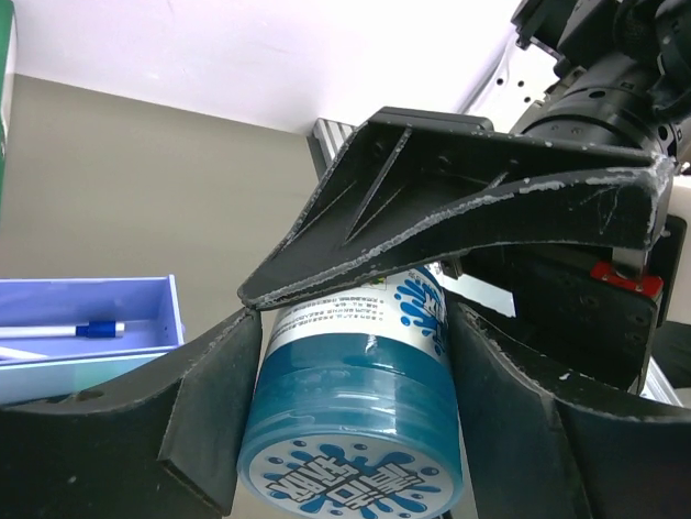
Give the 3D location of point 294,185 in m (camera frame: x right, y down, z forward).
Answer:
(-0.080, -0.117, 0.680)

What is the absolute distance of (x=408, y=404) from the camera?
0.359 ft

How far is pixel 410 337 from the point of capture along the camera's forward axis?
0.123 m

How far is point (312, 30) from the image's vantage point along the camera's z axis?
672 millimetres

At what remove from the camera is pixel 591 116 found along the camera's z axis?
158 millimetres

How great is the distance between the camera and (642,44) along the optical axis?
0.171m

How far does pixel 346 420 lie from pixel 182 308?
15.96 inches

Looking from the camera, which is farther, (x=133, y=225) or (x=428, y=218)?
(x=133, y=225)

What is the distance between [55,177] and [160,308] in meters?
0.224

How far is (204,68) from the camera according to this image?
0.675 meters

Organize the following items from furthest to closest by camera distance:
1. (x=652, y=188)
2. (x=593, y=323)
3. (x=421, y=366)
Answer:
(x=593, y=323)
(x=421, y=366)
(x=652, y=188)

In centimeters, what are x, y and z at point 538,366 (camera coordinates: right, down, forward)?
(4.1, 2.3, 9.0)

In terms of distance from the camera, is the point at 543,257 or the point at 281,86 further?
the point at 281,86

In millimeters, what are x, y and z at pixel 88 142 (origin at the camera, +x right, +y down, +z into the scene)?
(-329, -150, 547)

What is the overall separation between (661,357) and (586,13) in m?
0.886

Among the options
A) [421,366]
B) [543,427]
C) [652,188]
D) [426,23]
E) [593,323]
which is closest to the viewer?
[543,427]

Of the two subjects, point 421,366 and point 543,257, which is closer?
point 421,366

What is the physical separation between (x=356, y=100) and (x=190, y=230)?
42.6cm

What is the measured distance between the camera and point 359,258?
0.129m

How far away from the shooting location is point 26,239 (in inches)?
17.19

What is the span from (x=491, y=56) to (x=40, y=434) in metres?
0.905

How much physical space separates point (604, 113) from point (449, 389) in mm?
119

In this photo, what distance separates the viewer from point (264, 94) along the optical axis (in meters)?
0.737
